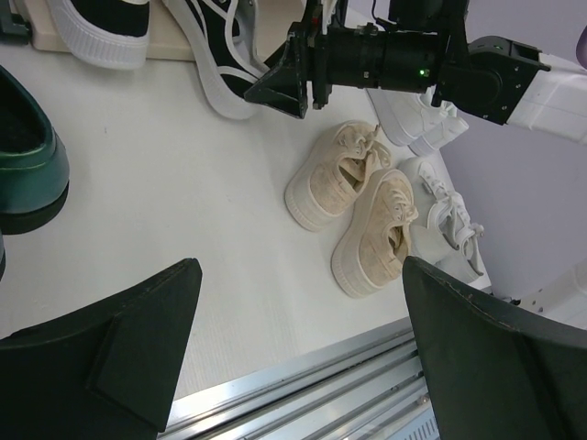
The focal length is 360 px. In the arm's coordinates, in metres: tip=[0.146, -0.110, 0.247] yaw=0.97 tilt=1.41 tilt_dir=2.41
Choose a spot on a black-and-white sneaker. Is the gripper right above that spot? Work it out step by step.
Black-and-white sneaker: pixel (218, 27)
Spot straight below the gripper: (137, 343)
Gap right in the picture ~ -0.007 m, ignoring height (the point only appears right of the landing spot because of the viewpoint)
Gap up in the picture ~ 0.329 m
Picture right, in the arm's axes = (cos(yaw), sin(yaw)) = (cos(0.97), sin(0.97)) = (0.565, 0.825)
Picture up, in the arm's axes = (-sin(yaw), cos(yaw)) = (-0.825, 0.565)
Move = gap right * picture right + gap up * picture up = -0.007 * (0.565, 0.825) + 0.329 * (-0.825, 0.565) = (-0.275, 0.180) m
Target = tip + move = (0.146, -0.110) + (-0.275, 0.180) = (-0.129, 0.070) m
Distance to move = sqrt((-0.275)**2 + 0.180**2) = 0.329 m
Lined up (within 0.02 m)? 0.329 >= 0.02, so no
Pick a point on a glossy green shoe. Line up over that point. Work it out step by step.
Glossy green shoe: pixel (33, 159)
Spot straight below the gripper: (137, 343)
Gap right in the picture ~ -0.112 m
Gap up in the picture ~ 0.087 m
Picture right, in the arm's axes = (cos(yaw), sin(yaw)) = (cos(0.97), sin(0.97)) = (0.565, 0.825)
Picture up, in the arm's axes = (-sin(yaw), cos(yaw)) = (-0.825, 0.565)
Move = gap right * picture right + gap up * picture up = -0.112 * (0.565, 0.825) + 0.087 * (-0.825, 0.565) = (-0.135, -0.043) m
Target = tip + move = (0.146, -0.110) + (-0.135, -0.043) = (0.011, -0.153) m
Distance to move = sqrt((-0.135)**2 + (-0.043)**2) = 0.142 m
Already lined up (within 0.02 m)? 0.142 >= 0.02, so no
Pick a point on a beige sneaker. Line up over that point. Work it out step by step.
Beige sneaker: pixel (370, 256)
Spot straight below the gripper: (137, 343)
Gap right in the picture ~ 0.249 m
Gap up in the picture ~ 0.127 m
Picture right, in the arm's axes = (cos(yaw), sin(yaw)) = (cos(0.97), sin(0.97)) = (0.565, 0.825)
Picture up, in the arm's axes = (-sin(yaw), cos(yaw)) = (-0.825, 0.565)
Move = gap right * picture right + gap up * picture up = 0.249 * (0.565, 0.825) + 0.127 * (-0.825, 0.565) = (0.036, 0.277) m
Target = tip + move = (0.146, -0.110) + (0.036, 0.277) = (0.182, 0.167) m
Distance to move = sqrt(0.036**2 + 0.277**2) = 0.279 m
Already lined up (within 0.02 m)? 0.279 >= 0.02, so no
